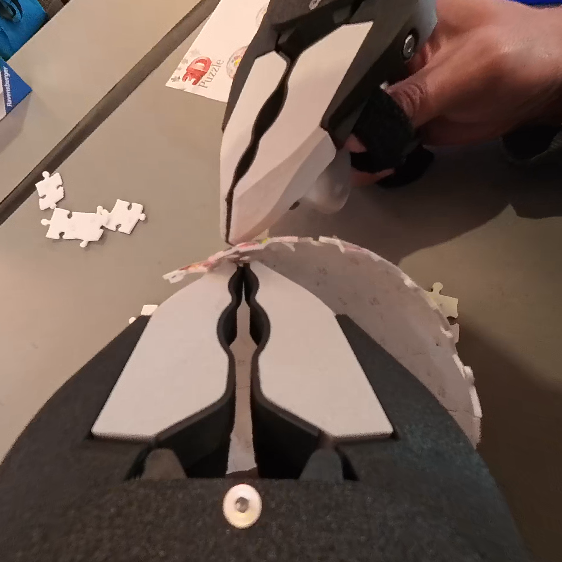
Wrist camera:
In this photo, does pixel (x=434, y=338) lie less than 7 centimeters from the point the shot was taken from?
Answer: No
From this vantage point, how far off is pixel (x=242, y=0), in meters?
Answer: 0.313 meters
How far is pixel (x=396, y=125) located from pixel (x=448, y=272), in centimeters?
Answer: 11.0 centimeters
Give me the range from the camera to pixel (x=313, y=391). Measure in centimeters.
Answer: 7.3 centimeters
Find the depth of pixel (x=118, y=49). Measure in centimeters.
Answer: 31.5 centimeters
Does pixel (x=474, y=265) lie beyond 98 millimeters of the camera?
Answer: Yes
